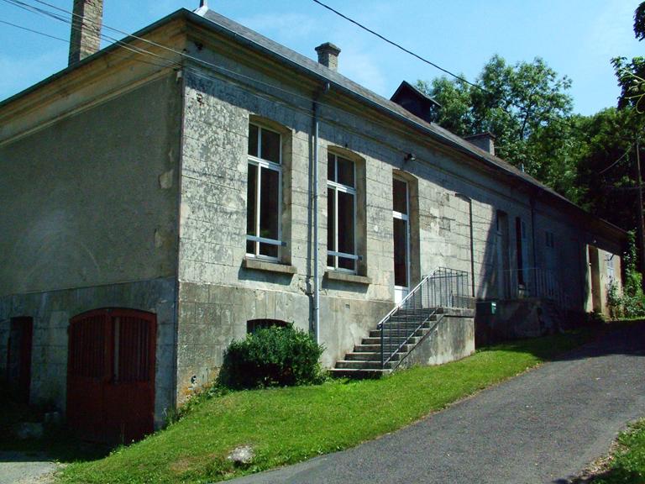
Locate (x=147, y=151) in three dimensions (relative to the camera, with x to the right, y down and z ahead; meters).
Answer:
(-3.20, -1.65, 12.41)

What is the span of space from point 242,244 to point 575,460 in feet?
22.7

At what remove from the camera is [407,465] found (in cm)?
809

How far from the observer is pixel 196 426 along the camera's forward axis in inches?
394

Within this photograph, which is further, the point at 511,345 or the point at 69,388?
the point at 511,345

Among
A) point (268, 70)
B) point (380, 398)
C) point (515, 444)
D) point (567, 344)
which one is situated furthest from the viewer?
point (567, 344)

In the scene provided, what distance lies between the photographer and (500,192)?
22.8 meters

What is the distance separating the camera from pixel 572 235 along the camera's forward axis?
29.1 metres

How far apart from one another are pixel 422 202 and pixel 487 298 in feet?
15.5

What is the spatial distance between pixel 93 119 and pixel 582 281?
909 inches

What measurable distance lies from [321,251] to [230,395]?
417 cm

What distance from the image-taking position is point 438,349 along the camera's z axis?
1484 cm

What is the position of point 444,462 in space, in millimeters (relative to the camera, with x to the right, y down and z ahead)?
(1452, 2619, 8070)

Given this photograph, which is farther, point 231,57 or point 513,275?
point 513,275

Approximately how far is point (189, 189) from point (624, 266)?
33.5m

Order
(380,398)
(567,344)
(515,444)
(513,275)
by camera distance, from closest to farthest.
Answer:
(515,444) < (380,398) < (567,344) < (513,275)

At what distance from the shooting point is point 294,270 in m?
13.5

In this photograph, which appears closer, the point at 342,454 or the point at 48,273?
the point at 342,454

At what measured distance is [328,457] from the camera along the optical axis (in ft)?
28.6

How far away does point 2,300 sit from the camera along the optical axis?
49.6 ft

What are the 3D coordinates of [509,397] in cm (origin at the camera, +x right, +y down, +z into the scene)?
(310, 257, 1127)

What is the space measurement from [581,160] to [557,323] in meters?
13.2

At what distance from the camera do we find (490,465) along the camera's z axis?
7.84 meters
